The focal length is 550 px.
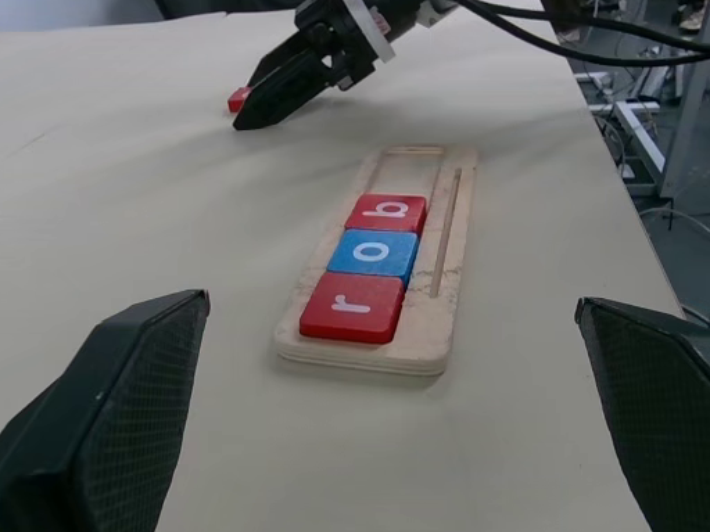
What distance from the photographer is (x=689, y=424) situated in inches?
2.69

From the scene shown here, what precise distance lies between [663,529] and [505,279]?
0.451 ft

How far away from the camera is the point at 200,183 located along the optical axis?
29.8 cm

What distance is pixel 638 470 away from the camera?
0.080 metres

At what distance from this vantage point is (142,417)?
0.070m

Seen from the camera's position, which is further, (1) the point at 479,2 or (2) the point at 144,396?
(1) the point at 479,2

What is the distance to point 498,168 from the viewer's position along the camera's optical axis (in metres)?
0.281

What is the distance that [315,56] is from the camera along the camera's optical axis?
0.338 meters

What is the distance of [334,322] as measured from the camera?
0.177 meters

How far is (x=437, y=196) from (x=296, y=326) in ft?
0.328

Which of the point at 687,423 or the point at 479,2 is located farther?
the point at 479,2

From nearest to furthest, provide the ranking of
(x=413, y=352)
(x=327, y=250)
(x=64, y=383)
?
(x=64, y=383) → (x=413, y=352) → (x=327, y=250)

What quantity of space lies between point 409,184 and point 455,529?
0.563 ft

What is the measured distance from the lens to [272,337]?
0.194m

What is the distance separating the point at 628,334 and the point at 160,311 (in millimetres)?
72

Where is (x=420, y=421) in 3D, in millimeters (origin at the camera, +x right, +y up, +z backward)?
(19, -45, -156)

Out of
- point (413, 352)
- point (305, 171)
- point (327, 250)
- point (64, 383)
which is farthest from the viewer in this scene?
point (305, 171)

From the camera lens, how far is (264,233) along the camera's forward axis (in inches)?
9.90

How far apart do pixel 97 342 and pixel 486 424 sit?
114 mm

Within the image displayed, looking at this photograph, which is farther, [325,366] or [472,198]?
[472,198]

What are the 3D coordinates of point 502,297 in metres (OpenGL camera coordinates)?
(0.054, -0.012, -0.198)

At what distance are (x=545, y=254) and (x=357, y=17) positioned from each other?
0.619ft

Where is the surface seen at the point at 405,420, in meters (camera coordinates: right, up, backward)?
(0.015, -0.045, -0.157)
